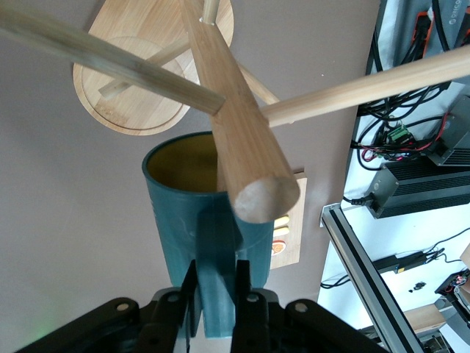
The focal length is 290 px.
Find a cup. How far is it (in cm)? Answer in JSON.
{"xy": [200, 227], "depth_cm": 13.2}
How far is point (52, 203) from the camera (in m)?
0.452
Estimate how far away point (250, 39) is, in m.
0.342
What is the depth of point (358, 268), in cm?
52.7
